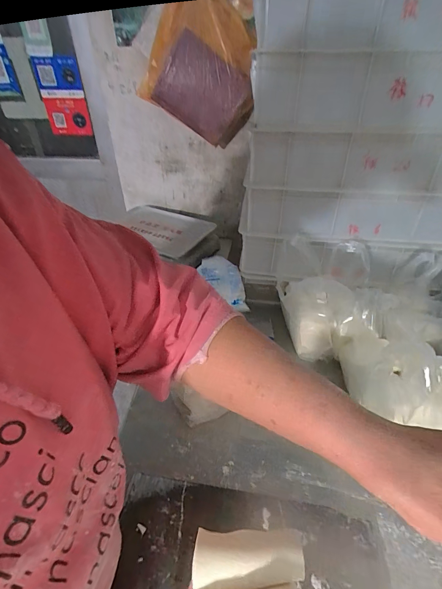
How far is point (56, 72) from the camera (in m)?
1.03
